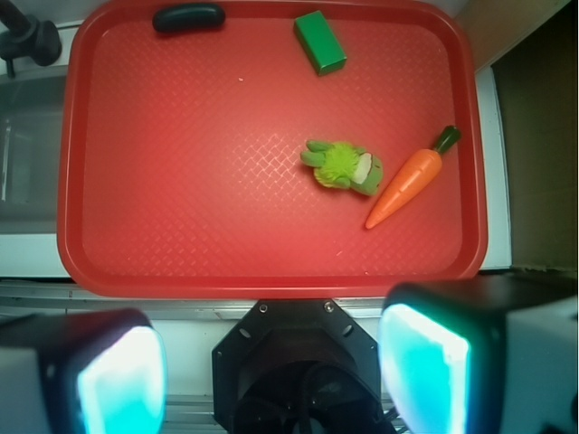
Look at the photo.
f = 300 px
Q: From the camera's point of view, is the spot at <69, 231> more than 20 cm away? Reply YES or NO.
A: YES.
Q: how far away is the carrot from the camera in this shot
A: Around 27.1 cm.
